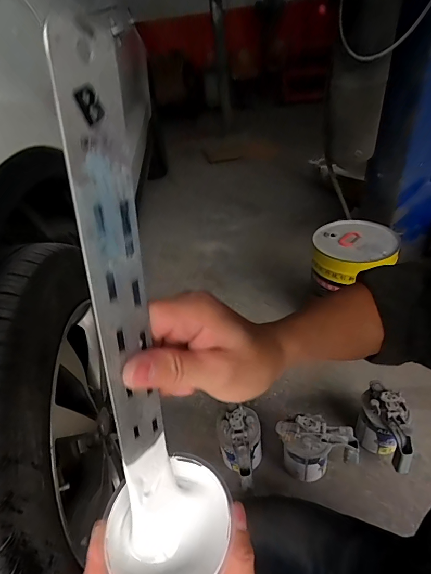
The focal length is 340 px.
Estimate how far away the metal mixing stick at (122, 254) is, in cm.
18.3
